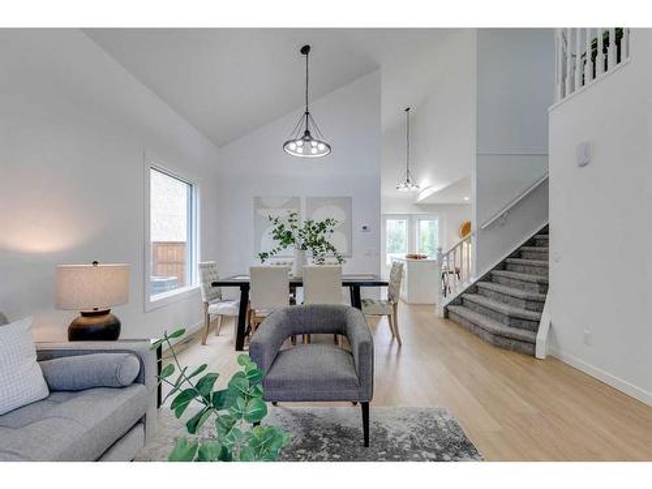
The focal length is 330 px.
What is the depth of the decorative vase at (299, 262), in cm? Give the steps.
Edge pixels: (300, 248), (299, 276)
Real span ≈ 34.8 cm
Apparent span = √((300 − 299)² + (276 − 248)²) = 28 px
Depth = focal length × real span / apparent span = 330 × 34.8 / 28 = 410.1 cm
